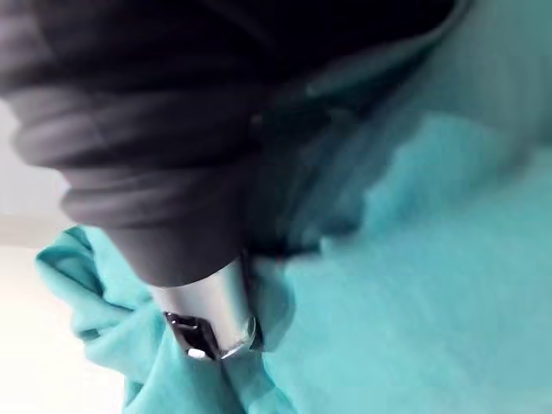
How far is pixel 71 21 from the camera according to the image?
9.8 centimetres

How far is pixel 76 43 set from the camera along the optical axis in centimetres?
10.3

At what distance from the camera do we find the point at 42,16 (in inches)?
3.82

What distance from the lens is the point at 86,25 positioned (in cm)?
10.0
